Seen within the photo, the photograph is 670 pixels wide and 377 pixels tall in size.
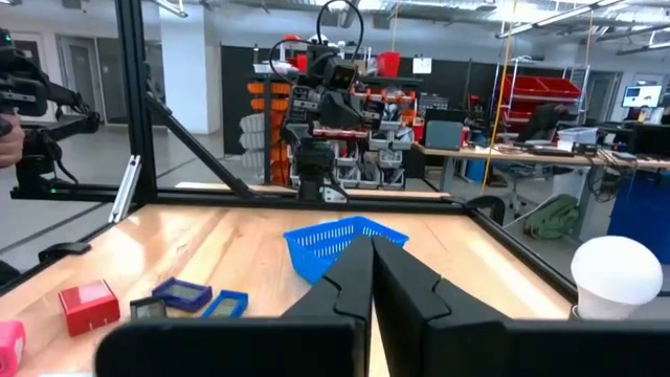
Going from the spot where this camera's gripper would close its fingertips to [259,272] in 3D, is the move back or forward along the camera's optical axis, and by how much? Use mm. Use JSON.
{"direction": "forward", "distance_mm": 377}

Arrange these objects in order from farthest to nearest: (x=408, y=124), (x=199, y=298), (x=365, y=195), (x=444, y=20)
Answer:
(x=444, y=20)
(x=408, y=124)
(x=365, y=195)
(x=199, y=298)

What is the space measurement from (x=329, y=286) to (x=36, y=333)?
16.97 inches

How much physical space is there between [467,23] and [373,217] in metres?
4.136

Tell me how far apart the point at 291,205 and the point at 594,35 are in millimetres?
4824

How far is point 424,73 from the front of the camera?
361.0 cm

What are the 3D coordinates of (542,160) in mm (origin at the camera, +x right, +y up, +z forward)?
(1322, 191, 2173)

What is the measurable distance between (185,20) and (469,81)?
11.525 ft

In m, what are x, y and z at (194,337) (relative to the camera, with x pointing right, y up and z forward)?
(-0.015, -0.015, 0.035)

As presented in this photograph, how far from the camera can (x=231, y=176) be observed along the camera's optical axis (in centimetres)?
73.8

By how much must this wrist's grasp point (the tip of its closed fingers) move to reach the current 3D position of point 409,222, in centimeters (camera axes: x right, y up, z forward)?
(14.1, -4.8, 59.9)

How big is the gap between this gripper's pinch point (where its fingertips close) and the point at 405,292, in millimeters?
42

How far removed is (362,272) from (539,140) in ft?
10.792

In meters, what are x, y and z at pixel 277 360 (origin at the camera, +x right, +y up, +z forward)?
(-0.006, -0.018, 0.035)

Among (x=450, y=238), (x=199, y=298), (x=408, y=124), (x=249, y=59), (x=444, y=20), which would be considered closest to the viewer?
(x=199, y=298)

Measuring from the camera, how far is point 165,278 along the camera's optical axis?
0.458 meters

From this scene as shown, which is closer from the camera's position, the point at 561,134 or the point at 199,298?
the point at 199,298

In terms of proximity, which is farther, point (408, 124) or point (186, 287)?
point (408, 124)

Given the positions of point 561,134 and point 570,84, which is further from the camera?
point 570,84

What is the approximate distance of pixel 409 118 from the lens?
7.138 ft

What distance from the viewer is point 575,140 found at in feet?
7.723

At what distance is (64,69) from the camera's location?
161.71 inches

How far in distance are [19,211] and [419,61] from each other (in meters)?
3.762

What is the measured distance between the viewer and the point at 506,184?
344.3 centimetres

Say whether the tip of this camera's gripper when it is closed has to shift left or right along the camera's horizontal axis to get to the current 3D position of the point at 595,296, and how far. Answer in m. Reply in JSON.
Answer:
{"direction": "right", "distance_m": 0.200}

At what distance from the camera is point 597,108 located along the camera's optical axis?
399.1cm

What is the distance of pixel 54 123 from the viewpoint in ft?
2.530
